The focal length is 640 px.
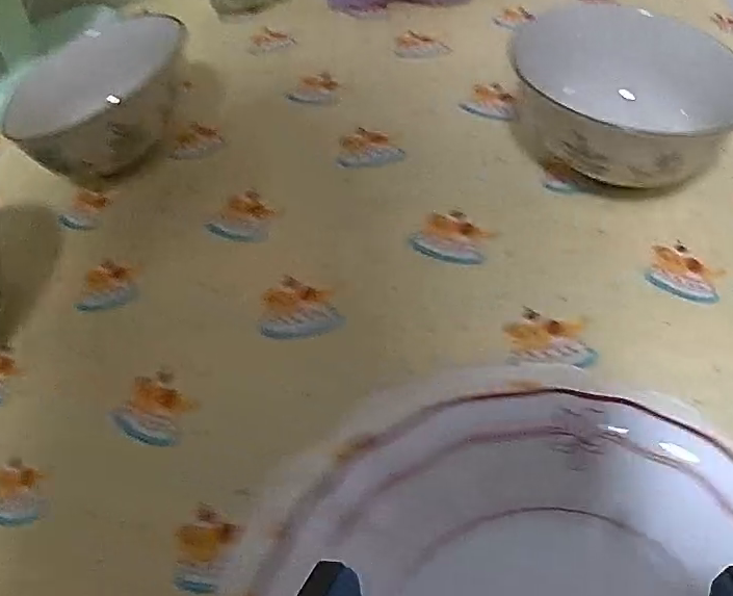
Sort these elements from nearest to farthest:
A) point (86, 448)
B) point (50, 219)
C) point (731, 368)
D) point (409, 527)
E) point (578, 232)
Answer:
point (409, 527) → point (731, 368) → point (86, 448) → point (578, 232) → point (50, 219)

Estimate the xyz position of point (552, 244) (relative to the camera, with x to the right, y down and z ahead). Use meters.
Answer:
(0.090, -0.027, 0.307)

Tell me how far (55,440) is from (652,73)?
0.364 m

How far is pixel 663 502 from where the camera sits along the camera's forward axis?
183 millimetres

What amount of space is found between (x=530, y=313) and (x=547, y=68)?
0.452 feet

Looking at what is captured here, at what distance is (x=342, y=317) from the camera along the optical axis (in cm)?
29.6

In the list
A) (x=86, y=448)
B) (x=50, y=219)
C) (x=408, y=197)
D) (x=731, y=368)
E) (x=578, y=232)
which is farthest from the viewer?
(x=50, y=219)

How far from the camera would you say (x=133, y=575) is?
23.6cm

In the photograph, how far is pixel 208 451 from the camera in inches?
10.42

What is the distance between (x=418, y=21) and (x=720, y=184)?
258mm

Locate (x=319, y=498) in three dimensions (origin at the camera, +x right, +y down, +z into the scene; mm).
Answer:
(-17, 63, 200)

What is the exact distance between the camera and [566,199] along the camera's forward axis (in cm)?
32.6

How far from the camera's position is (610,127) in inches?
10.10

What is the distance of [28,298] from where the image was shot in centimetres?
34.3

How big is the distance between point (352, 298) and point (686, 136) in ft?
0.551

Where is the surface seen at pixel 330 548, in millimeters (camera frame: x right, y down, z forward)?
(-13, 75, 185)

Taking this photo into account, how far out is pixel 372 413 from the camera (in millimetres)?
219

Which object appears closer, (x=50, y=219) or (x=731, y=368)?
(x=731, y=368)

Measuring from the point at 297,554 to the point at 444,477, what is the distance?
0.053 m

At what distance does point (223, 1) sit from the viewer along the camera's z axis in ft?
1.652

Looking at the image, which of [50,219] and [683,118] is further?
[50,219]

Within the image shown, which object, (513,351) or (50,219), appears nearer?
(513,351)

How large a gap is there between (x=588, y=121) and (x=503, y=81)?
0.152m
